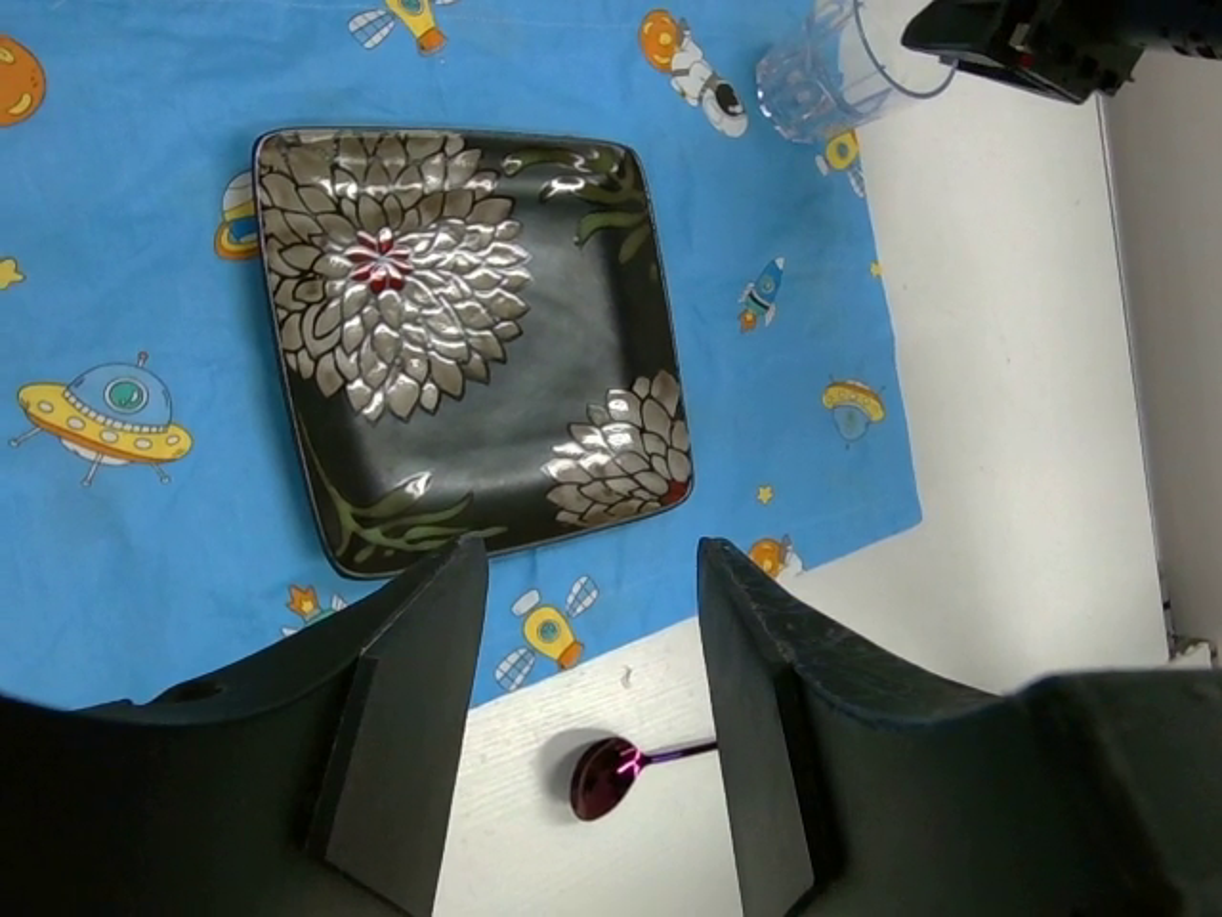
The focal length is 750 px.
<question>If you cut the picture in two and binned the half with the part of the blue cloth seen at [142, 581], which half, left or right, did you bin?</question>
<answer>left</answer>
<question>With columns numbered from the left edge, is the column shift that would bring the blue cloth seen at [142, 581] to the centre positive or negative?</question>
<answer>positive</answer>
